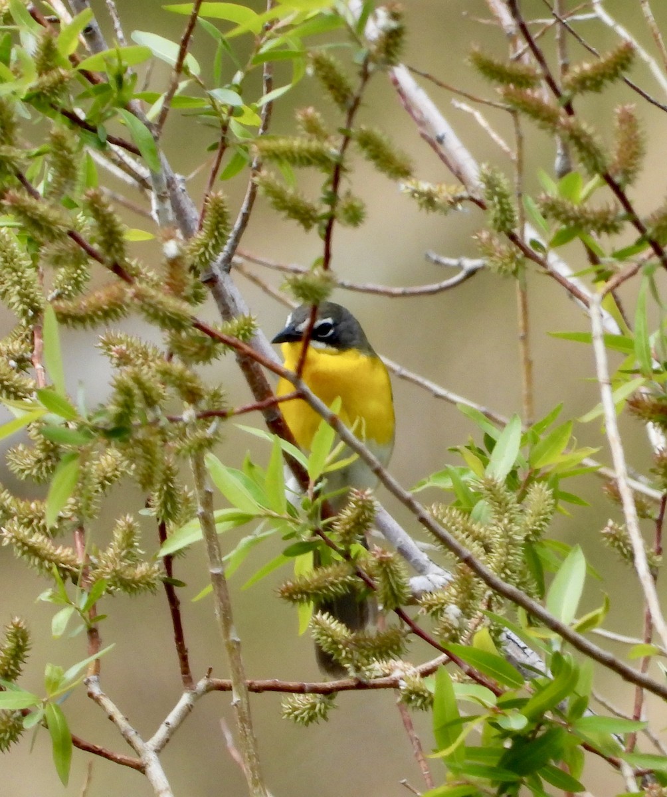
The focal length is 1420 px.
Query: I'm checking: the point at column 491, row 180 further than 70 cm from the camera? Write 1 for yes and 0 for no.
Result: 0
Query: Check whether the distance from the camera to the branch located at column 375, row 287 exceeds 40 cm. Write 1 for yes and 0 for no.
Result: 1
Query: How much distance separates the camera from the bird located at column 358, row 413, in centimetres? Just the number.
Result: 66.3
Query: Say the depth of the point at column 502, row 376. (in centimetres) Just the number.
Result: 93.0
